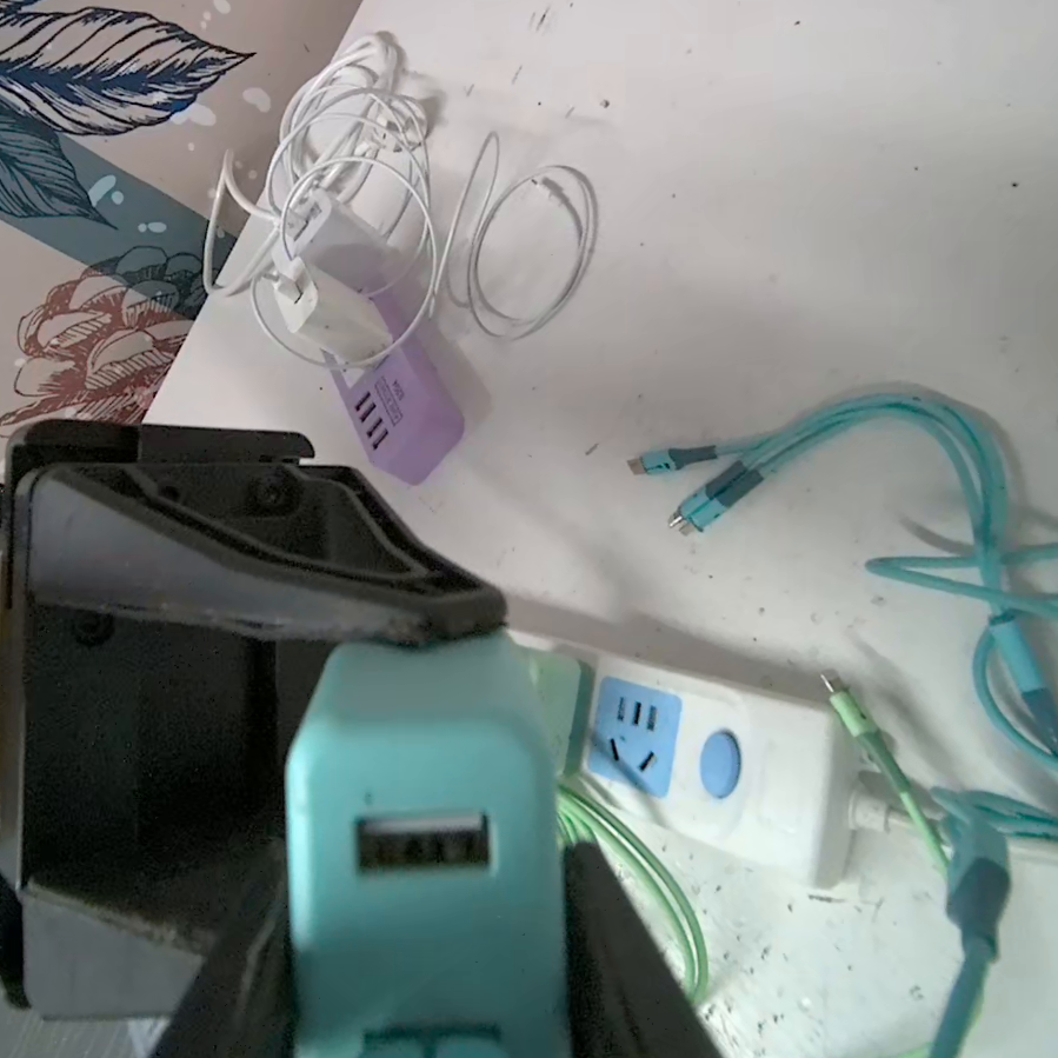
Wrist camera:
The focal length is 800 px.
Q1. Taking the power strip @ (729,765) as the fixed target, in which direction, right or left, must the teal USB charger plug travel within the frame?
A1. right

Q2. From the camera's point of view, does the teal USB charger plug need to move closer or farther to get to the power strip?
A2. farther

